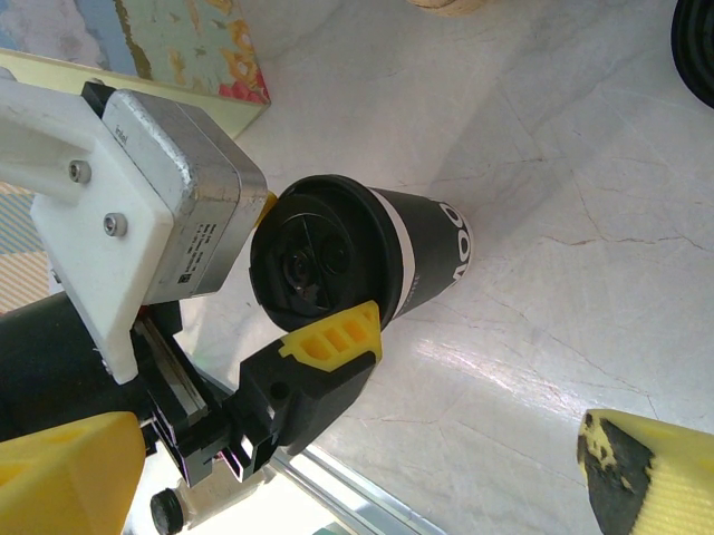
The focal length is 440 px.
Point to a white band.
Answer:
(398, 244)

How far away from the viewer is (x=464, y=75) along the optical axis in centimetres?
28.1

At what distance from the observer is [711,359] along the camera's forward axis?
0.705 ft

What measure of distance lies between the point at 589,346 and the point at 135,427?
0.242 m

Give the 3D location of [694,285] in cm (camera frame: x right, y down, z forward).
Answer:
(17.0, 0.8, 21.6)

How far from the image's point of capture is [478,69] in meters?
0.274

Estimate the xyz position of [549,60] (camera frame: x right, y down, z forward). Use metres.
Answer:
(0.112, -0.118, 0.247)

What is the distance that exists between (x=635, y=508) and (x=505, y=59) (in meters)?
0.255

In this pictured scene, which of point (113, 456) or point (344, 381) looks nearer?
point (113, 456)

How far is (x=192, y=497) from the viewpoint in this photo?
1.381 ft

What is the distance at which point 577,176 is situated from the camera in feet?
0.803

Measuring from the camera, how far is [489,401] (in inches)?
11.65

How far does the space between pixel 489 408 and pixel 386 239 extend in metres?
0.167

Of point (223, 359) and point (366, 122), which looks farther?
point (223, 359)

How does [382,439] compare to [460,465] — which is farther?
[382,439]

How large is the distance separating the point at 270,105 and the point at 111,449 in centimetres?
37.3

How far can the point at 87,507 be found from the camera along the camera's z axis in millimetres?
76

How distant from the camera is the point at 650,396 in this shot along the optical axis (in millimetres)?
233
